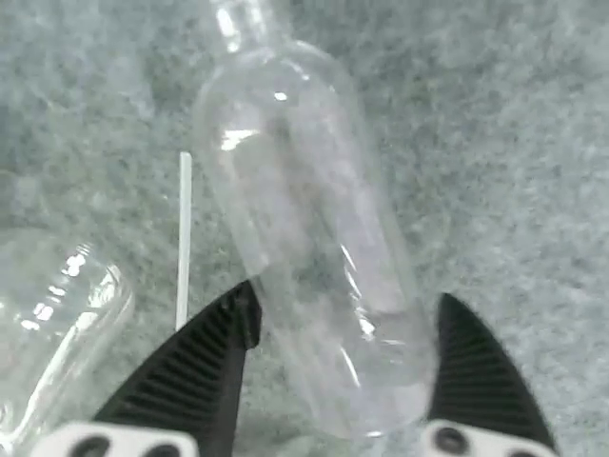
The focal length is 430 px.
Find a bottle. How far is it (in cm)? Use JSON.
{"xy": [305, 218], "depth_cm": 12.4}
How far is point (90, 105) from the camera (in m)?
0.126
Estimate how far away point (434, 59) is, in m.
0.126
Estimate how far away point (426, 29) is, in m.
0.123
